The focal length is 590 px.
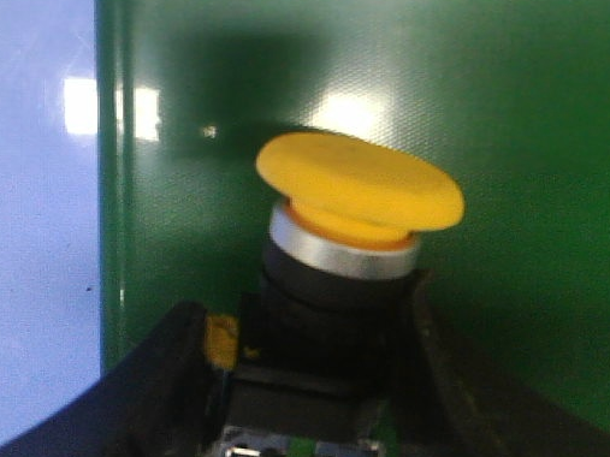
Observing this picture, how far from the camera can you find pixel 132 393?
0.279 ft

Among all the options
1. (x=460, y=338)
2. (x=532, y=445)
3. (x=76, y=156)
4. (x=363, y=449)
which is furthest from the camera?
(x=76, y=156)

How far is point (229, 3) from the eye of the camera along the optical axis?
0.137 meters

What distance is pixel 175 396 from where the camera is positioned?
9.4 centimetres

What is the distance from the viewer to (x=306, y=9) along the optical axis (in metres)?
0.139

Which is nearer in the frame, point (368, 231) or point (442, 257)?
point (368, 231)

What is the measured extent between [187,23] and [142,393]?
0.292ft

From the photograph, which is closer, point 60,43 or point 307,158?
point 307,158

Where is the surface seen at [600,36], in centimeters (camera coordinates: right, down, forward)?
(7.3, -4.8, 14.7)

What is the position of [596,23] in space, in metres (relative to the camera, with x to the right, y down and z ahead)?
(0.072, -0.051, 0.146)

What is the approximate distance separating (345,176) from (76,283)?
0.105m

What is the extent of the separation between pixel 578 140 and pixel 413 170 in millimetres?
56

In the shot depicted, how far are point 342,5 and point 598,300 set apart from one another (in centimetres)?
10.3

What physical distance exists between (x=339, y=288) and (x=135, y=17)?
80mm

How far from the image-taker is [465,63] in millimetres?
145

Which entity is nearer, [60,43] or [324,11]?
[324,11]

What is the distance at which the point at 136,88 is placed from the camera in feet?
0.464

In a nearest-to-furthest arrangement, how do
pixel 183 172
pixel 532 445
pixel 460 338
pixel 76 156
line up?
pixel 532 445, pixel 460 338, pixel 183 172, pixel 76 156

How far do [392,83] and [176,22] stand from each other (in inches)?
2.13

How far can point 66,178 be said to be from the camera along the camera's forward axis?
0.560ft

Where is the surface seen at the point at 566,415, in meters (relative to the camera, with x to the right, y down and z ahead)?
(0.035, 0.025, 0.081)

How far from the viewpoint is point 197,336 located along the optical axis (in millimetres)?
109

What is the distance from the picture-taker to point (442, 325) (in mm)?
108
